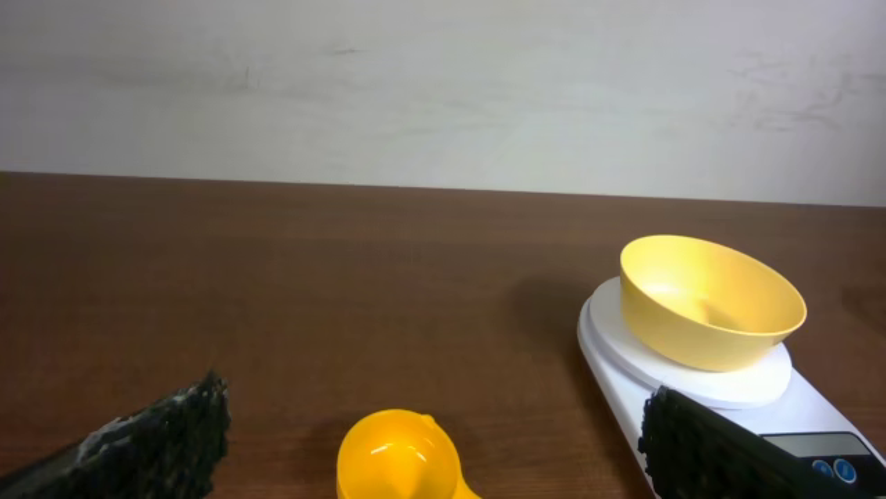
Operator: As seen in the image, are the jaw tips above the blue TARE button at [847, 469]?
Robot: yes
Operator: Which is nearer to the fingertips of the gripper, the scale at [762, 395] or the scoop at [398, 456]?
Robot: scoop
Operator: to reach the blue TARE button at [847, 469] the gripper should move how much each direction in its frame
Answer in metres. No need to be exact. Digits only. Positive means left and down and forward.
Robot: [-0.24, 0.16, 0.11]
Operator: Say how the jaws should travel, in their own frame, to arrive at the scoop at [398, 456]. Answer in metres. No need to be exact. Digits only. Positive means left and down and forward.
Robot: [0.02, 0.14, 0.10]
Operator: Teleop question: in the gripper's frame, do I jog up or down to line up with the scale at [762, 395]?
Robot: down
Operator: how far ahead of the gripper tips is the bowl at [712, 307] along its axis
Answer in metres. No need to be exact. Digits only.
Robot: 0.23
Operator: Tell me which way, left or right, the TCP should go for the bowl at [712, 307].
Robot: right
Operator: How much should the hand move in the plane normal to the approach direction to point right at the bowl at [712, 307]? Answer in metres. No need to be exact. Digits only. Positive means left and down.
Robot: [-0.21, 0.12]
